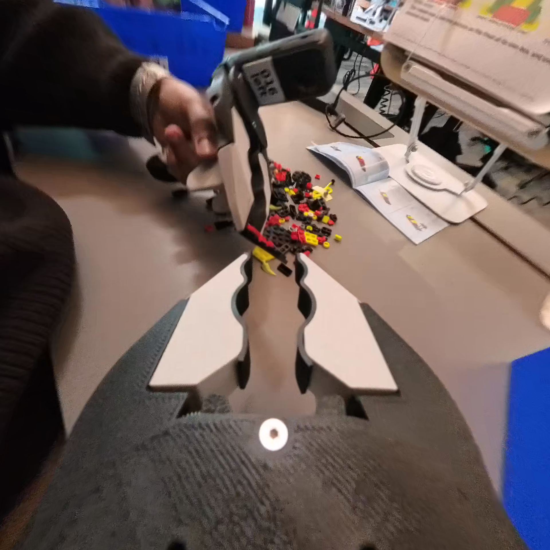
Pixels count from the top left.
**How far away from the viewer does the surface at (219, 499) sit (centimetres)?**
roughly 4.1 centimetres

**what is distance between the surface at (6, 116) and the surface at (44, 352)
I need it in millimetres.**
roughly 270 millimetres

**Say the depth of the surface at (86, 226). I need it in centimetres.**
roughly 23.3 centimetres

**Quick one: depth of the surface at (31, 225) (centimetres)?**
roughly 16.0 centimetres

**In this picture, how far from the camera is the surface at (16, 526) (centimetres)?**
roughly 14.3 centimetres

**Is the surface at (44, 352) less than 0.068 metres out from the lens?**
no

